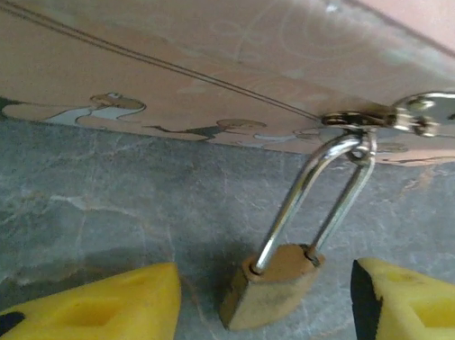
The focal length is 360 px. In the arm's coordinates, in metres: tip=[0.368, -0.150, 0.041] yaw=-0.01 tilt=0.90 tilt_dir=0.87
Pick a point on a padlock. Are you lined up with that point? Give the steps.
Padlock: at (272, 284)
Where the gripper would land if it went straight down: (245, 274)
Gap right in the image ~ 0.008 m
Gap up in the image ~ -0.004 m
Image right, in the arm's axes = (cos(yaw), sin(yaw)) = (cos(-0.01), sin(-0.01)) = (1.000, -0.010)
Image up, in the arm's axes = (-sin(yaw), cos(yaw)) = (0.010, 1.000)
Move = gap right * image right + gap up * image up = 0.008 * (1.000, -0.010) + (-0.004) * (0.010, 1.000) = (0.008, -0.004) m
Goal = tip + move = (0.368, -0.150) + (0.008, -0.004) = (0.376, -0.154) m
Distance to move = sqrt(0.008**2 + (-0.004)**2) = 0.009 m
Lined up (within 0.02 m)? 0.009 < 0.02, so yes
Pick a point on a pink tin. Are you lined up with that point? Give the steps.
Pink tin: at (247, 31)
Where the gripper would land if it went straight down: (245, 274)
Gap right in the image ~ -0.037 m
Gap up in the image ~ 0.039 m
Image right, in the arm's axes = (cos(yaw), sin(yaw)) = (cos(-0.01), sin(-0.01)) = (1.000, -0.010)
Image up, in the arm's axes = (-sin(yaw), cos(yaw)) = (0.010, 1.000)
Move = gap right * image right + gap up * image up = -0.037 * (1.000, -0.010) + 0.039 * (0.010, 1.000) = (-0.037, 0.039) m
Goal = tip + move = (0.368, -0.150) + (-0.037, 0.039) = (0.331, -0.111) m
Distance to move = sqrt((-0.037)**2 + 0.039**2) = 0.054 m
Lined up (within 0.02 m)? 0.054 >= 0.02, so no
